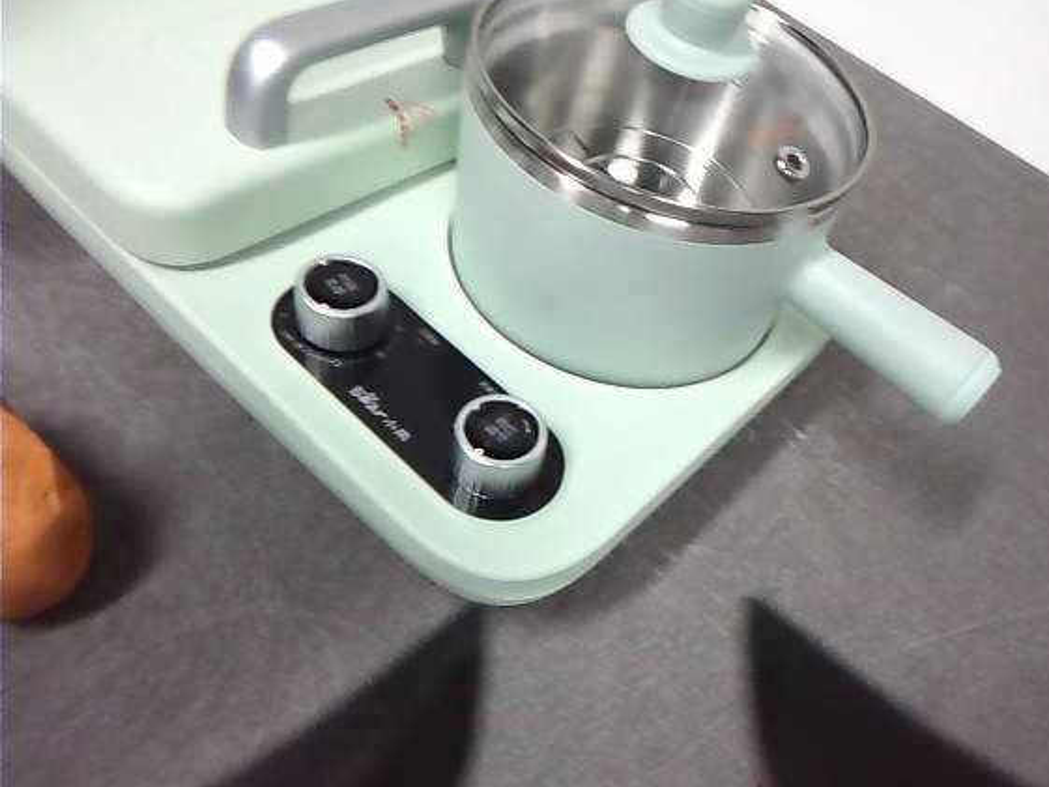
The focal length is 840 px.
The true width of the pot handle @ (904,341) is 29 millimetres.
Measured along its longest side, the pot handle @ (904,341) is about 80 millimetres.
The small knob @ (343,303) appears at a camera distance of 308 millimetres.
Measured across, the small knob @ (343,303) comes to 33 millimetres.
